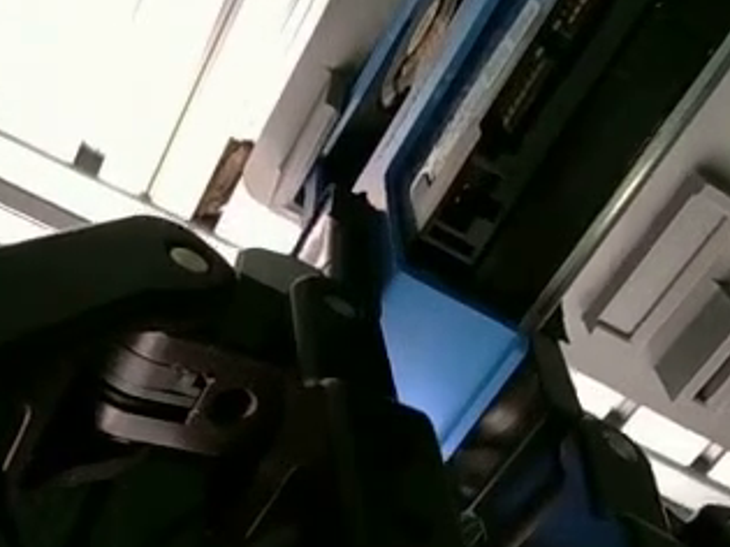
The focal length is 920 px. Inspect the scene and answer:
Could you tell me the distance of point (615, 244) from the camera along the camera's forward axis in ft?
0.946

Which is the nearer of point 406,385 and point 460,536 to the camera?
point 460,536

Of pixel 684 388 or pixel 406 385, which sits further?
pixel 684 388

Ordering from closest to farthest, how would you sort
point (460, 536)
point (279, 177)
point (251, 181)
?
point (460, 536) < point (279, 177) < point (251, 181)

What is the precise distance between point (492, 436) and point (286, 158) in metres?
0.144

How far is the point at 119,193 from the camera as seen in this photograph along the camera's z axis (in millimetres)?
293

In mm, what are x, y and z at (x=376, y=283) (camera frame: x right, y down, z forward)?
(2, 2, 128)

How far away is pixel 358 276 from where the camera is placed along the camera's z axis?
5.00 inches

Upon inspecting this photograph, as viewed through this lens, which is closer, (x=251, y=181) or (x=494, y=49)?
(x=494, y=49)

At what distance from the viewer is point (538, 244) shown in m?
0.132

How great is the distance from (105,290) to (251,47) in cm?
19.1

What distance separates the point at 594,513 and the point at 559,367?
0.107ft

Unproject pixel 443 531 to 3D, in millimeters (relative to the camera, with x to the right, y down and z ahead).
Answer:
(7, 24, 82)

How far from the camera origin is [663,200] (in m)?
0.282

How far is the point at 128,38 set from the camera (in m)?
0.274

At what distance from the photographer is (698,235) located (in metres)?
0.279

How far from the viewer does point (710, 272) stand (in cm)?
29.1

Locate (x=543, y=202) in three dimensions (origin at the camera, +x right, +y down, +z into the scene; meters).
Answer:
(0.025, -0.010, 0.131)

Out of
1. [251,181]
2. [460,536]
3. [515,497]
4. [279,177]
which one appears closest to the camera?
[460,536]

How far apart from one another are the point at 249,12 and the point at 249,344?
0.182 m

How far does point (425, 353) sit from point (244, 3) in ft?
0.562

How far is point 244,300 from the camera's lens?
114mm
